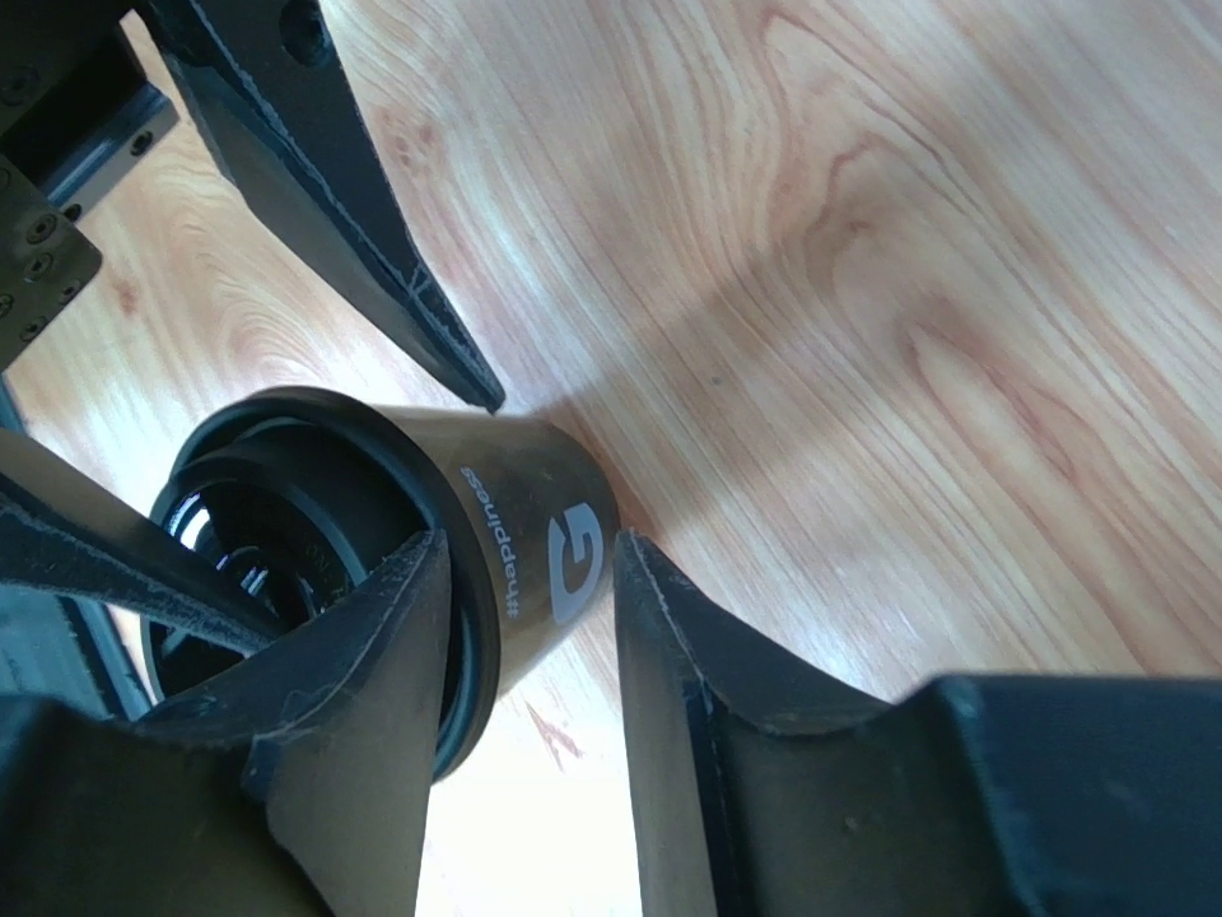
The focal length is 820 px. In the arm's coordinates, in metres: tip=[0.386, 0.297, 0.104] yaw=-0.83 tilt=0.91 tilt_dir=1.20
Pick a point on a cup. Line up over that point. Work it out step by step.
Cup: at (503, 476)
Spot straight below the gripper: (694, 491)
Offset right in the picture ≈ -0.022 m
Offset up in the picture ≈ 0.010 m
Picture right, in the arm's axes = (cos(yaw), sin(yaw)) = (cos(-0.83), sin(-0.83)) = (0.675, -0.738)
Picture up, in the arm's axes = (-sin(yaw), cos(yaw)) = (0.738, 0.675)
Move = offset right × picture right + offset up × picture up = -0.022 × (0.675, -0.738) + 0.010 × (0.738, 0.675) = (-0.007, 0.023) m
New position = tip + move = (0.386, 0.297) + (-0.007, 0.023) = (0.379, 0.320) m
Length of the move = √((-0.007)² + 0.023²) = 0.024 m
Already lined up (within 0.02 m)? 0.024 ≥ 0.02, so no
